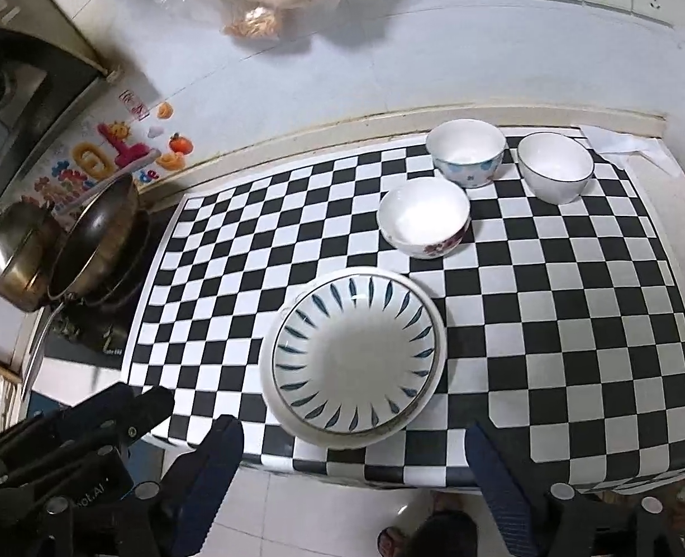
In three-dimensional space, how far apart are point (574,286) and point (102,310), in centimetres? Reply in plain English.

They're about 85.4 cm apart.

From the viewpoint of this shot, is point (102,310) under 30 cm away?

no

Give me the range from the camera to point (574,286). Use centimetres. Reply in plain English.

I'd estimate 33.5 cm.

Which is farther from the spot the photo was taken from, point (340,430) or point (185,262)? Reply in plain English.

Point (185,262) is further.

